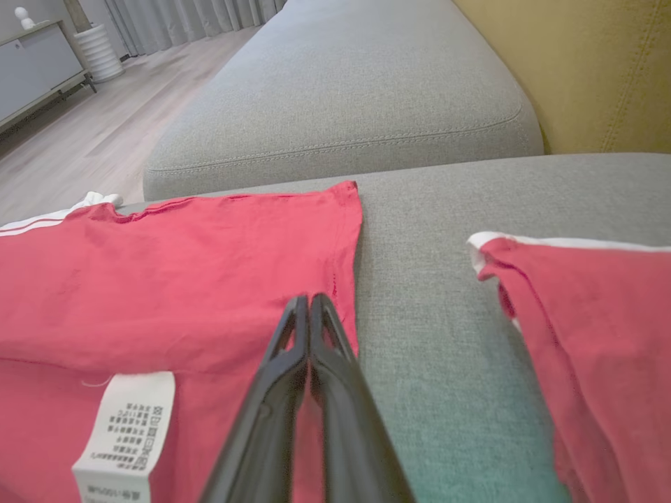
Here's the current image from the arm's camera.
<question>i need the depth for the spot at 608,429
I need it in centimetres. Just the number.</question>
<answer>8.9</answer>
<question>please estimate depth for the spot at 600,69
I need it in centimetres. Just the number.</question>
<answer>35.5</answer>
<question>What depth does the camera see the spot at 481,406 at, in centimetres? Just the number.</question>
<answer>13.5</answer>
<question>Please compute the straight-line distance between the spot at 600,69 and the spot at 14,175. I need it in centimetres. Just the number.</question>
<answer>218.1</answer>
<question>Tell me how far into the scene the spot at 240,35 sits, measured from the camera. I need it in centimetres. Just the number.</question>
<answer>286.6</answer>
